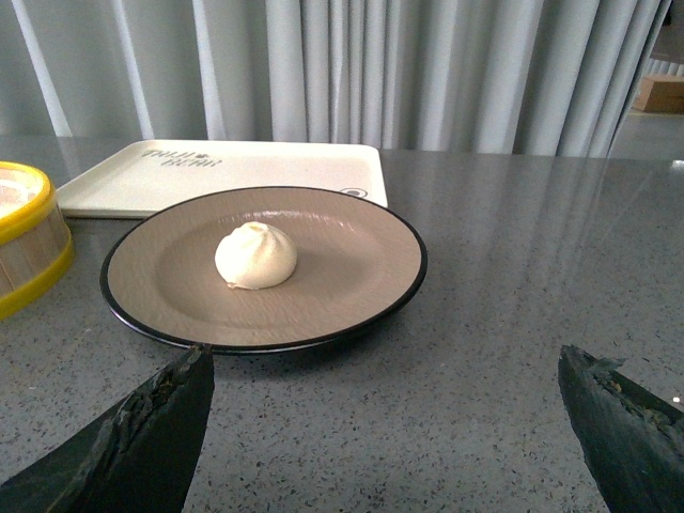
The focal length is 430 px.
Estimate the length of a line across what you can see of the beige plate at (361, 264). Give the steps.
Actual size ≈ 20.9 cm
Edge pixels: (102, 284), (425, 255)
Size in the image = √((425 - 102)² + (284 - 255)²) = 324 px
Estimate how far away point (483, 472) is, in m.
0.207
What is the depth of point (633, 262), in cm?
39.4
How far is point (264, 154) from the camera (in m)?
0.643
